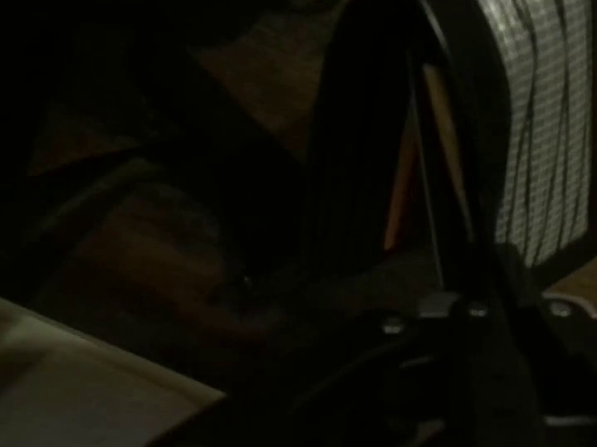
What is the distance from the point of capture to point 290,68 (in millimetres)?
251

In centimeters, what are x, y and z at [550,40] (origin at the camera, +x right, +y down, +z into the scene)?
(6.3, -4.6, 14.7)

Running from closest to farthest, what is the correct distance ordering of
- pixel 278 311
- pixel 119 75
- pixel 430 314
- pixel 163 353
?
pixel 430 314, pixel 119 75, pixel 278 311, pixel 163 353

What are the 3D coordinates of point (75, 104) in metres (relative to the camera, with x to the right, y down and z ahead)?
(-0.094, -0.051, 0.277)

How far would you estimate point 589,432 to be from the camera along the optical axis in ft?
0.292

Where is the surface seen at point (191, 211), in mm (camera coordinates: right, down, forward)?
(-47, -5, 281)

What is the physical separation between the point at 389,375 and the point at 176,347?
210 mm

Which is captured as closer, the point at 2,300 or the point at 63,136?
the point at 63,136

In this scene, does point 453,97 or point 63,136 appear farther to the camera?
point 63,136

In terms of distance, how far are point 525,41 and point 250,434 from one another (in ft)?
0.365

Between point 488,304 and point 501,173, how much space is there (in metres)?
0.042

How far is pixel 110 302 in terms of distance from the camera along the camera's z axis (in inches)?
12.08

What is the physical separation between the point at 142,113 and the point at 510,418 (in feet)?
0.733

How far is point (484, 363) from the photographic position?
0.098 meters

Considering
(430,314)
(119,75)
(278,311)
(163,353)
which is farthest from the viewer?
(163,353)

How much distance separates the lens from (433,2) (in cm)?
13.4

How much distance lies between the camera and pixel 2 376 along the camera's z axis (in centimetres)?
30.5

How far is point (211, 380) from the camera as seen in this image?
0.311 metres

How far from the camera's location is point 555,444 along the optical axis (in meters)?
0.082

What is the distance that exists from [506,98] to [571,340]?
0.213 feet

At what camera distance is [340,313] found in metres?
0.283

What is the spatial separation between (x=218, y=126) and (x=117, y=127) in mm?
45

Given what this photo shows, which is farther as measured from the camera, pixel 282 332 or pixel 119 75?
pixel 282 332
